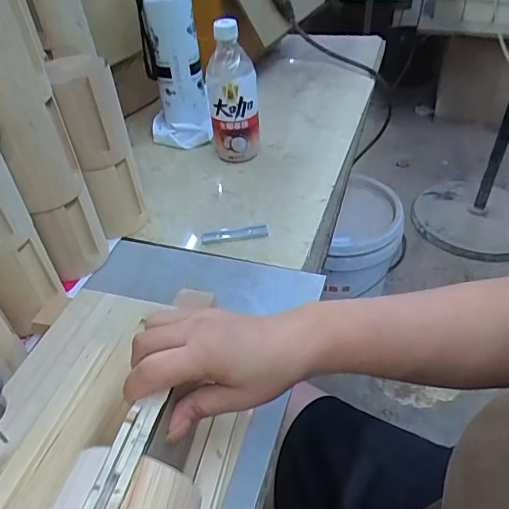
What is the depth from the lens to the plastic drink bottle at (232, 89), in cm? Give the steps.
Opposite edges: (226, 16), (235, 162)
True size across the view ≈ 20.1 cm
Size in pixels = √((235 − 226)² + (162 − 16)²) = 146 px
Focal length ≈ 460 px
Distance = focal length × true size ÷ size in pixels = 460 × 20.1 ÷ 146 = 63.3 cm
